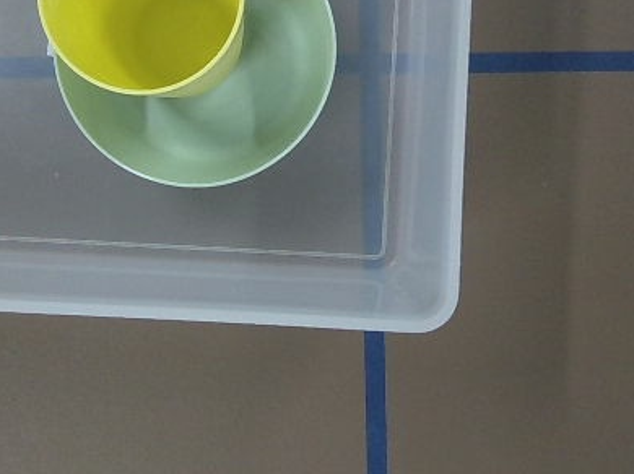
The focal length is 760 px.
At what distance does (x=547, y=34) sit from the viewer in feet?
1.20

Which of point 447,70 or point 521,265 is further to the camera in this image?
point 521,265

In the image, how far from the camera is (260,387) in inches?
14.79

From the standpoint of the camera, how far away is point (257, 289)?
0.32m

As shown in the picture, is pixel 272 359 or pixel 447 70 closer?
pixel 447 70

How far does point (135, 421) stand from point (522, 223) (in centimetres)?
21.2

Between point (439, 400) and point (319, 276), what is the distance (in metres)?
0.09

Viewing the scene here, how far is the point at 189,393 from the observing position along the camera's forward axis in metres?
0.38

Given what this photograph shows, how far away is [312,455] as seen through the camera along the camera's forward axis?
0.38 m

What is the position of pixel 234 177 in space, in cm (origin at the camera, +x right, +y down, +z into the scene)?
(-3.6, -2.6, 33.2)

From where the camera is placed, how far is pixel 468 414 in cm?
37.8

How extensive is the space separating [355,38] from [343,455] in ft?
0.67

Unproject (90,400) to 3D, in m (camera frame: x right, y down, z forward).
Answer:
(-0.109, 0.079, 0.375)

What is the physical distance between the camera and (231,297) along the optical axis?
299mm

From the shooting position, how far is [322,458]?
1.241ft

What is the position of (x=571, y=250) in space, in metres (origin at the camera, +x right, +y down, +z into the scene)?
(0.126, 0.007, 0.373)

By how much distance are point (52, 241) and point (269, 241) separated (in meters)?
0.10

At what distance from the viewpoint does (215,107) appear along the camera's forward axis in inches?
14.31

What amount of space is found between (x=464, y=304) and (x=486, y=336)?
0.02m

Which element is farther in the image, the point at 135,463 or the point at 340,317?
the point at 135,463

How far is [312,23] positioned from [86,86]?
0.344ft
